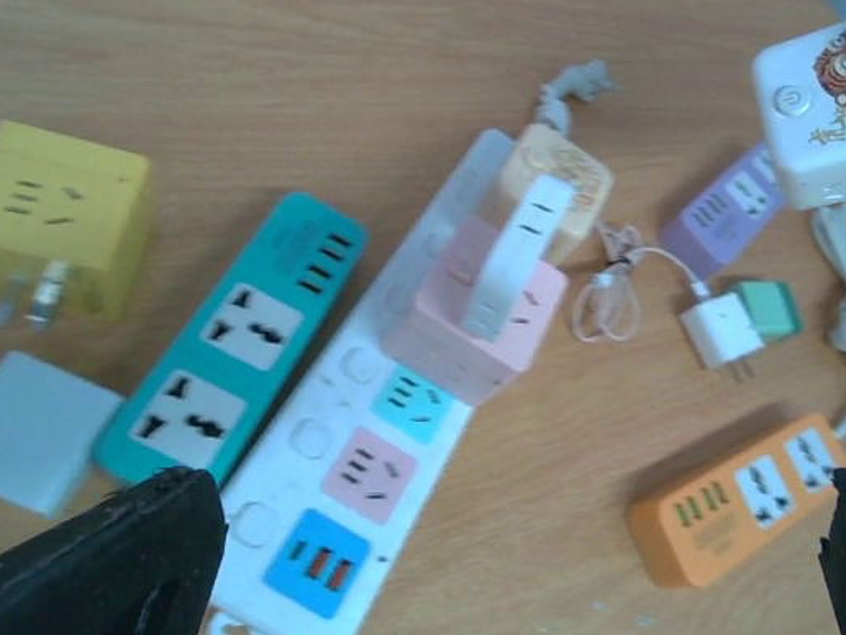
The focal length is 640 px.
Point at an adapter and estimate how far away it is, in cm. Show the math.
Location: (695, 529)
Endpoints: (718, 462), (765, 545)
Span in the image = sqrt((765 - 718)^2 + (545 - 462)^2) = 95 px
Real span: about 5.1 cm
Depth = focal length * real span / span in the image = 640 * 5.1 / 95 = 34.4 cm
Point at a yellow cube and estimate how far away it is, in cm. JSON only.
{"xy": [72, 197], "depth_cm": 26.2}
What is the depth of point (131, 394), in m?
0.291
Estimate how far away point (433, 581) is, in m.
0.310
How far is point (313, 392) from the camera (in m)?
0.296
